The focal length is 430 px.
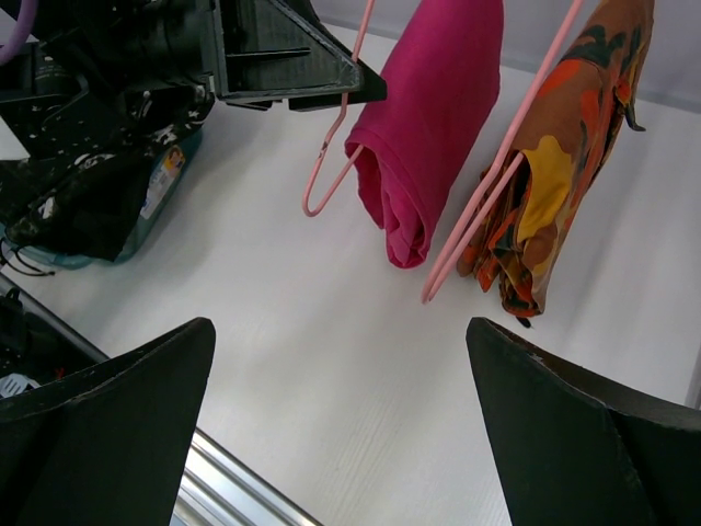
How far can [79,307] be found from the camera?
683 mm

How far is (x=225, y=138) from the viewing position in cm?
75.7

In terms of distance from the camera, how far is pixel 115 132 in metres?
0.326

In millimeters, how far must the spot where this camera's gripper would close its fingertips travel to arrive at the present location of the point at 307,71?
168

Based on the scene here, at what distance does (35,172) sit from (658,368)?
2.781ft

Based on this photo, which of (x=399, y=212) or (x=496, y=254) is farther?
(x=399, y=212)

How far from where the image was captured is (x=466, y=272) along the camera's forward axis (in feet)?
1.744

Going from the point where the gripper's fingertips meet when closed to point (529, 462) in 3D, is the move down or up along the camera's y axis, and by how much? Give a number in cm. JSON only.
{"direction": "down", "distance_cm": 2.7}

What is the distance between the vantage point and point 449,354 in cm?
53.1

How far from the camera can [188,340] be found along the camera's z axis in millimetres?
124

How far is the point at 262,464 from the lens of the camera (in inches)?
20.79

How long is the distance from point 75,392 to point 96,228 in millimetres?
577

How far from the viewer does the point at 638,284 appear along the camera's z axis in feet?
1.691

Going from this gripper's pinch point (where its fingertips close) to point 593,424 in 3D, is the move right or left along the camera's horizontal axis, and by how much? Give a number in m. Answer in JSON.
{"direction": "right", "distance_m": 0.047}

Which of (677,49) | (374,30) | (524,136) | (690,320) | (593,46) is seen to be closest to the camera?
(524,136)

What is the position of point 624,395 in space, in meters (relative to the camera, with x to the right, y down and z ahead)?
(0.054, 0.025, 0.084)

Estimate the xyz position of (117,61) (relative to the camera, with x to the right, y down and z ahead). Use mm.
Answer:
(-164, -144, 298)

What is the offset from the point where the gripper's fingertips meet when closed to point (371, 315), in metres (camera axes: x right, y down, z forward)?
(0.032, 0.044, 0.423)

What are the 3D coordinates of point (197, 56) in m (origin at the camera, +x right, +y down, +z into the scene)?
(-0.102, -0.140, 0.283)

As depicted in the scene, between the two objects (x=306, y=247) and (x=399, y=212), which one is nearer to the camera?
(x=399, y=212)

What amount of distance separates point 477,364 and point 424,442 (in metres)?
0.399

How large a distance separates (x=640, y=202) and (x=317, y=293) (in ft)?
1.458

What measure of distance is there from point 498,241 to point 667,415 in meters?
0.258

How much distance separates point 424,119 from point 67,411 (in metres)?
0.347

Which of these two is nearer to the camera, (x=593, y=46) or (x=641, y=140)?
(x=593, y=46)

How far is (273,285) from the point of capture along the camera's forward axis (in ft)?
2.040

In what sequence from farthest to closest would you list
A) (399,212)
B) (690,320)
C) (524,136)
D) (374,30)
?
(374,30) > (690,320) > (399,212) > (524,136)
